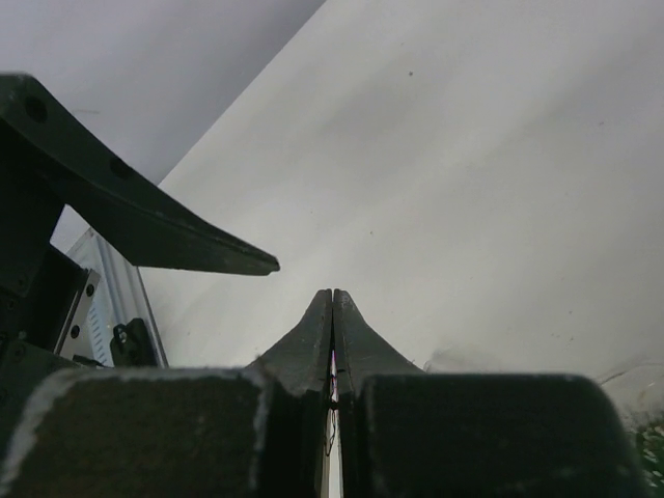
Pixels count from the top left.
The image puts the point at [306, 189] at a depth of 45.5 centimetres.
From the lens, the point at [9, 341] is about 14.5 centimetres away.
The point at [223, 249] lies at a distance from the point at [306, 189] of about 27.9 centimetres.
